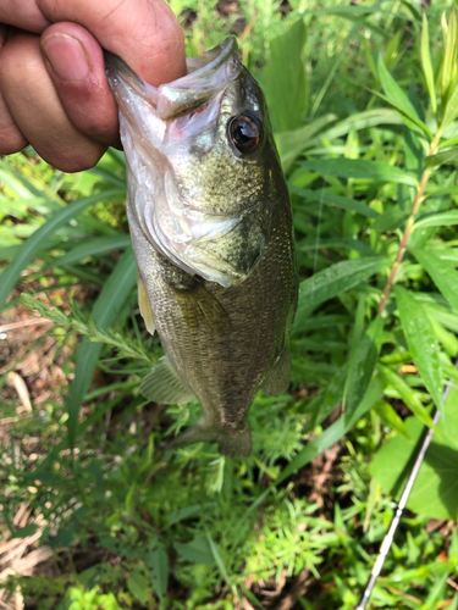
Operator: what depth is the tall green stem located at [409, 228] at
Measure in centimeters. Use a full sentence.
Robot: From the viewpoint of this photo, the tall green stem located at [409, 228] is 25.4 cm away.
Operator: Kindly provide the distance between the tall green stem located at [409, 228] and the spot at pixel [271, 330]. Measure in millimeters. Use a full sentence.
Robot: Taking depth into account, the tall green stem located at [409, 228] and the spot at pixel [271, 330] are 113 mm apart.
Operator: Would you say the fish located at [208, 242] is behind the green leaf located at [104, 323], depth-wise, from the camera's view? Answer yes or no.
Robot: No.
